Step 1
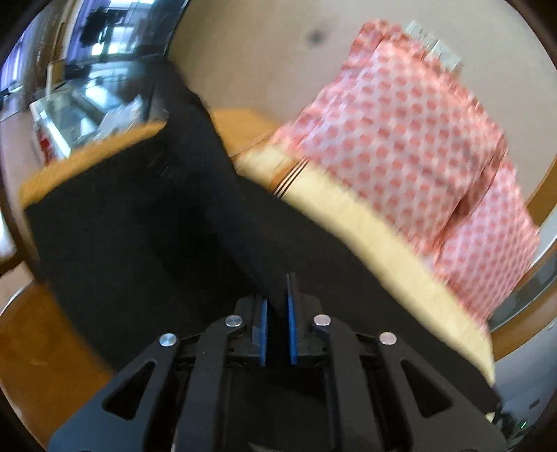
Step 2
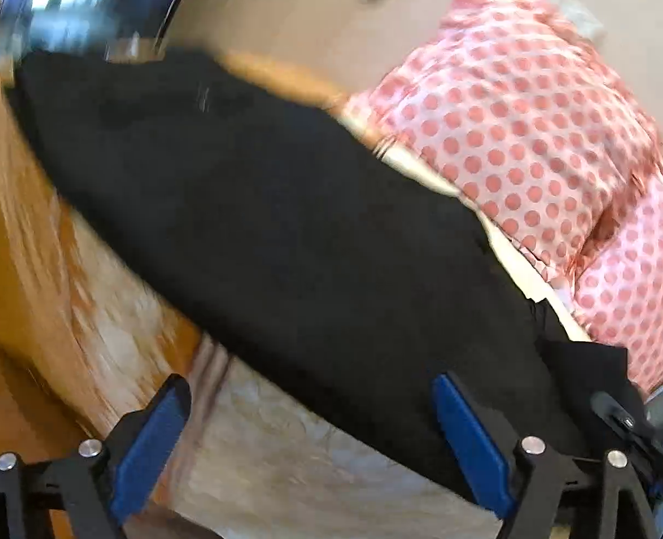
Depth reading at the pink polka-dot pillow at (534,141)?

roughly 446 mm

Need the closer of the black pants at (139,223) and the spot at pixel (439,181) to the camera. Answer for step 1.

the black pants at (139,223)

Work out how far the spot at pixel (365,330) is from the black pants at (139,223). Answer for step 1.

roughly 231 mm

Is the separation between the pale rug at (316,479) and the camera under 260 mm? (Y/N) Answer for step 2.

Y

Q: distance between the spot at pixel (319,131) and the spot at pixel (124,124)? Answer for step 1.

roughly 585 mm

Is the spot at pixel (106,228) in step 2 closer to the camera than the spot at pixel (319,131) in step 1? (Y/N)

Y

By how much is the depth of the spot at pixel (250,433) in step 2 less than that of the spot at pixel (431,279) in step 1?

273 mm

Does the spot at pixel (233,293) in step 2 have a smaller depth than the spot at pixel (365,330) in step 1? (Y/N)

Y

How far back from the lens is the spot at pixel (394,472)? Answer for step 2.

roughly 115 mm

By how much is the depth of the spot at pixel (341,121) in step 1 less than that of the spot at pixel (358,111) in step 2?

81 mm

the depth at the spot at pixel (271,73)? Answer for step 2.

roughly 402 mm

